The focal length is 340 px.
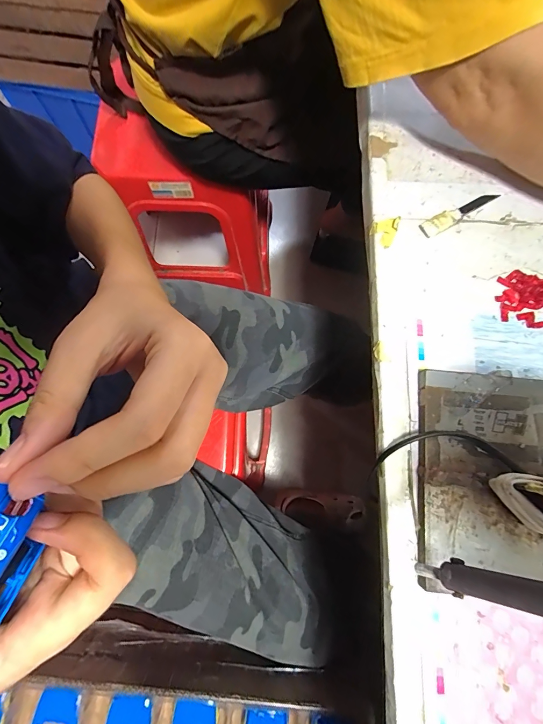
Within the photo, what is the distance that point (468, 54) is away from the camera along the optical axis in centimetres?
23.0

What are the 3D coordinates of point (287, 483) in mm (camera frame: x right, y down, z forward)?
(46, 343, 950)

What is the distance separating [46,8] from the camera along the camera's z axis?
2.331 ft

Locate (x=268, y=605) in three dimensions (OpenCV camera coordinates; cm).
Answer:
(-0.4, 29.1, 40.2)

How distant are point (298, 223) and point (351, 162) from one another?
0.694m

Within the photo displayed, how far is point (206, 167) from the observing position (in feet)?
1.786

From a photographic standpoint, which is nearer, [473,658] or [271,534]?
[473,658]

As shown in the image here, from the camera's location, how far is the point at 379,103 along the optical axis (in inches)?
13.41

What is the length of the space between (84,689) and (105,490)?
435 mm

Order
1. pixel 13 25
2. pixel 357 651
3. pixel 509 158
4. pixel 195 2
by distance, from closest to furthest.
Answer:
pixel 509 158
pixel 195 2
pixel 357 651
pixel 13 25

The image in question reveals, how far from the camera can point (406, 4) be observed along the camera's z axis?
0.229 metres

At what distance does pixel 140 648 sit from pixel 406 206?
59.1 centimetres

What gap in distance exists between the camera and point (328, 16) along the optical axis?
26.2 cm

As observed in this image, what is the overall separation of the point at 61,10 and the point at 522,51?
941mm

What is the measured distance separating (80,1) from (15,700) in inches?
46.19

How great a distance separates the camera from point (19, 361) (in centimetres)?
28.1

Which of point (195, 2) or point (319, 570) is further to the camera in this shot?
point (319, 570)

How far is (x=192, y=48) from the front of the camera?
376 millimetres

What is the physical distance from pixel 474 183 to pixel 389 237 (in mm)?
96

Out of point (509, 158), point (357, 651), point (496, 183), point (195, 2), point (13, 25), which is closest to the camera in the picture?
point (509, 158)

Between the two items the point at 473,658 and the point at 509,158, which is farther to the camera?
the point at 509,158

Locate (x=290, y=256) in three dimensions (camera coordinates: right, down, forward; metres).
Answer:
(0.063, -0.358, 1.138)

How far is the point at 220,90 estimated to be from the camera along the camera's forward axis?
0.428 metres
